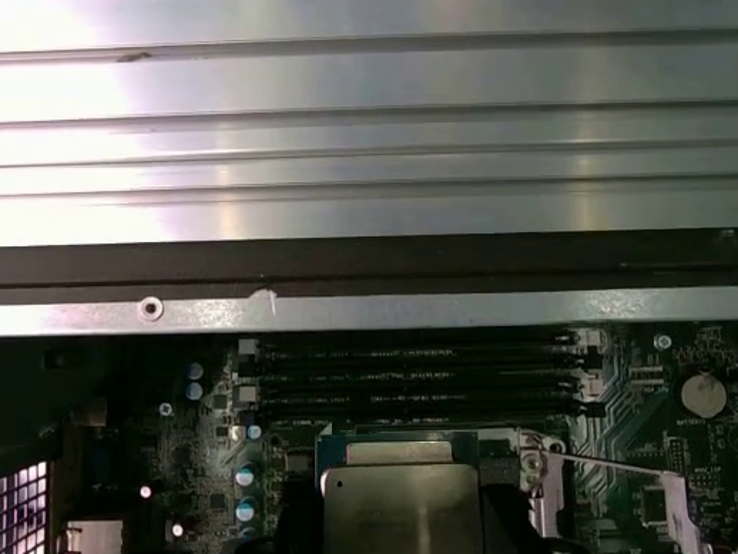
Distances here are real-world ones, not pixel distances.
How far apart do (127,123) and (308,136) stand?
0.098 m

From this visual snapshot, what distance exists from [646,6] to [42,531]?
38.0 centimetres

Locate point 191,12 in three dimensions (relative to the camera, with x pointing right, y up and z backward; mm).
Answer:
(-97, 145, -302)

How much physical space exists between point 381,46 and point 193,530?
25.8 centimetres

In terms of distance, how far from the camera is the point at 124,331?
11.3 cm

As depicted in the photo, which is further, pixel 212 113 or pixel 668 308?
pixel 212 113

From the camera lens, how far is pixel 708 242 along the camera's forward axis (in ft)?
0.372

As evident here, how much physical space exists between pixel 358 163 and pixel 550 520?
19.2 cm

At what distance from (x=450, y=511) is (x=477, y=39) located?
0.814 feet

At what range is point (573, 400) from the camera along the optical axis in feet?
0.832

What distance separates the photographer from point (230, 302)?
0.113 m

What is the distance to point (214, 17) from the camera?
0.302 meters

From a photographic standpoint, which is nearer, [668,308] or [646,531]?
[668,308]

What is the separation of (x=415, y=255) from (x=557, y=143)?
217 millimetres

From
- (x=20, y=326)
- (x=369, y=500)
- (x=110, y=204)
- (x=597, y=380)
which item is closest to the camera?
(x=20, y=326)

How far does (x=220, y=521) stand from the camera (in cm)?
25.2

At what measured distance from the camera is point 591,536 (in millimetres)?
253

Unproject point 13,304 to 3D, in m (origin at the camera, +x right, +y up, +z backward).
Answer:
(-0.073, -0.006, -0.113)

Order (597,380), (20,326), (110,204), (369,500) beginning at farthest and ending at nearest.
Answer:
(110,204) → (597,380) → (369,500) → (20,326)

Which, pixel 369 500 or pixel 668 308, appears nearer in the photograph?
pixel 668 308

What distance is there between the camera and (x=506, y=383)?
257 millimetres

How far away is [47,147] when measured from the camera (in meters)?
0.297

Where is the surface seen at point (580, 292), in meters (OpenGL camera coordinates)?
(0.042, -0.003, -0.113)
